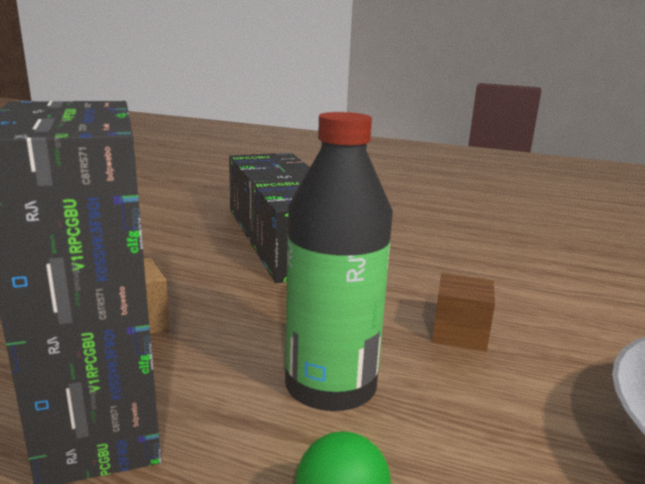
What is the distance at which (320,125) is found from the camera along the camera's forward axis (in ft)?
1.020

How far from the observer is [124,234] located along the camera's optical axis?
0.253 m

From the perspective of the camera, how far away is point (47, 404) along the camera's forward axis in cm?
27.1

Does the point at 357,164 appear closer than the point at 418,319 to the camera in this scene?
Yes

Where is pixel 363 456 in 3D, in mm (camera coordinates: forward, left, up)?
(257, -19, -98)

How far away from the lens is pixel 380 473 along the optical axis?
25.7cm

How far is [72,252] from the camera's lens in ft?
0.815

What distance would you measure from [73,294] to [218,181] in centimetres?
57.3

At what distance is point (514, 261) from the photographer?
1.920 ft

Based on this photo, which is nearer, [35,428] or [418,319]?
[35,428]

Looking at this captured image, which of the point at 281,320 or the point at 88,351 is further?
the point at 281,320

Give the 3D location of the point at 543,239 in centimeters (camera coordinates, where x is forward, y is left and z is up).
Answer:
(64.8, -25.4, 0.2)

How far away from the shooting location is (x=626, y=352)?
345 mm

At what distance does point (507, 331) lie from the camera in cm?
45.3

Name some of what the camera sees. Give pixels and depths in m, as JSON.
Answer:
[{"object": "box", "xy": [76, 289], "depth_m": 0.255}, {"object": "bottle", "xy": [337, 270], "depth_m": 0.316}, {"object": "cube", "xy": [463, 311], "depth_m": 0.416}]

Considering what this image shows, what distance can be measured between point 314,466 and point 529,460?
13.8 cm

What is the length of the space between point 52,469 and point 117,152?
167 mm

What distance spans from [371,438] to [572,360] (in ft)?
0.594
